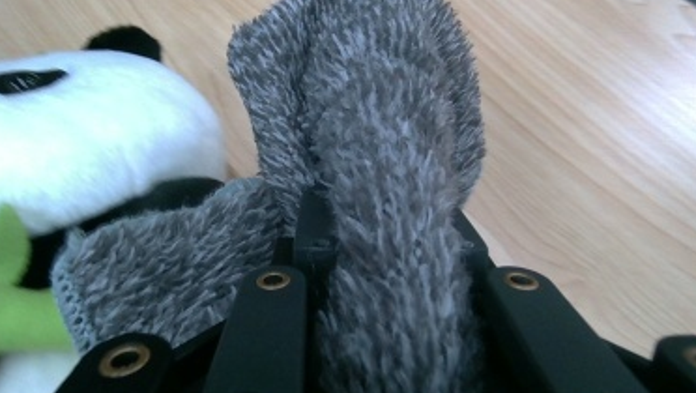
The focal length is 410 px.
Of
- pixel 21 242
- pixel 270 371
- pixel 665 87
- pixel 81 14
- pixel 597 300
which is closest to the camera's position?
pixel 270 371

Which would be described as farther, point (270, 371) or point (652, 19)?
point (652, 19)

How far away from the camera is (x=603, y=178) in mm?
219

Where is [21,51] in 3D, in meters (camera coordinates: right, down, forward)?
(-0.215, -0.096, 0.260)

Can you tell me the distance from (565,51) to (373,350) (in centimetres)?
24.3

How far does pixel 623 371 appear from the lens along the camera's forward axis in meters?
0.05

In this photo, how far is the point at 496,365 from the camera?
0.07 metres

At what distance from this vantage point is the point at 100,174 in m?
0.13

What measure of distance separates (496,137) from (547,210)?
1.87 inches

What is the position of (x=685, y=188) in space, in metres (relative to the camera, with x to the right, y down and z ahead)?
(0.177, -0.004, 0.216)

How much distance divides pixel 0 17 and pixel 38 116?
0.22m

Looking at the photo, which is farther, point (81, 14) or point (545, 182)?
point (81, 14)

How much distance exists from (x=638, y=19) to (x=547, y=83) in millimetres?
75

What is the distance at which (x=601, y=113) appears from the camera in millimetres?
230

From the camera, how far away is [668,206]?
21.3 cm

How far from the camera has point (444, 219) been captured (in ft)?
0.27

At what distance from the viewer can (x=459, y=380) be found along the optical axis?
6.8cm
